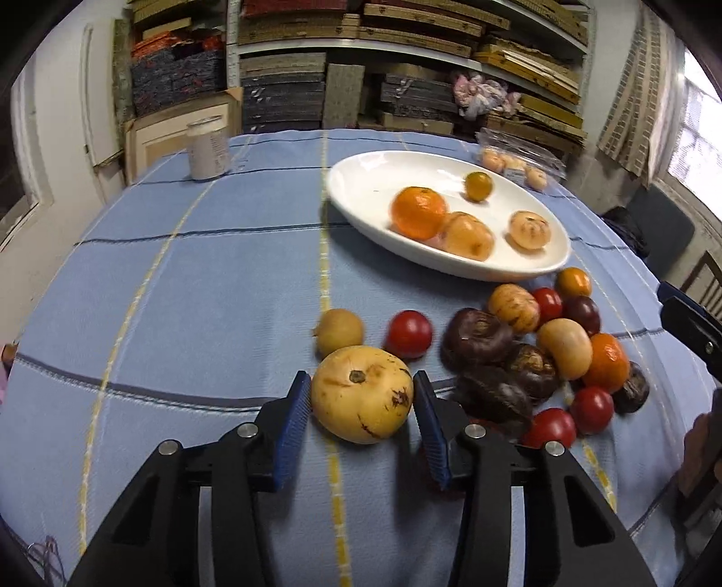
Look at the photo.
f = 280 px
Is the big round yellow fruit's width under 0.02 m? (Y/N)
N
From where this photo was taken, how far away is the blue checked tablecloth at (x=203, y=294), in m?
0.180 m
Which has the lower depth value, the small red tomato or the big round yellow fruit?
the big round yellow fruit
